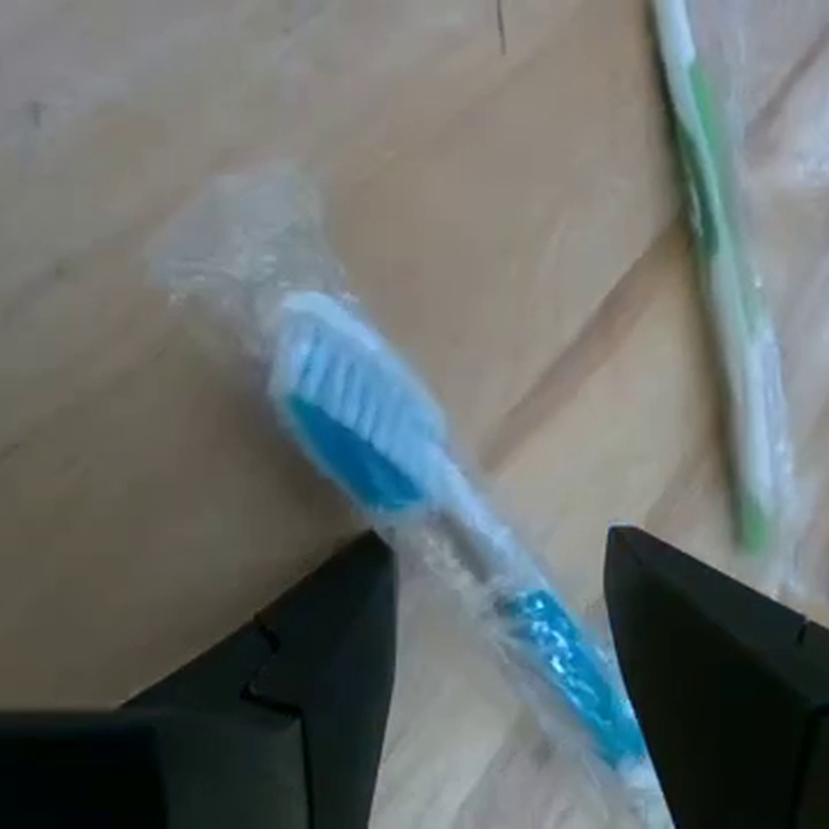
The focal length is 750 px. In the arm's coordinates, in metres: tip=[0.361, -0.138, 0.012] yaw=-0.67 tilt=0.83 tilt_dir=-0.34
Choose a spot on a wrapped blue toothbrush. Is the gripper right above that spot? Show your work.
Wrapped blue toothbrush: at (424, 498)
Going straight down, the gripper lands at: (466, 543)
Offset right in the picture ≈ -0.009 m
Offset up in the picture ≈ 0.008 m
Picture right, in the arm's axes = (cos(yaw), sin(yaw)) = (cos(-0.67), sin(-0.67)) = (0.784, -0.621)
Picture up, in the arm's axes = (-sin(yaw), cos(yaw)) = (0.621, 0.784)
Move = offset right × picture right + offset up × picture up = -0.009 × (0.784, -0.621) + 0.008 × (0.621, 0.784) = (-0.002, 0.012) m
Goal = tip + move = (0.361, -0.138) + (-0.002, 0.012) = (0.359, -0.126) m
Distance to move = √((-0.002)² + 0.012²) = 0.012 m
Lined up (within 0.02 m)? 0.012 < 0.02, so yes
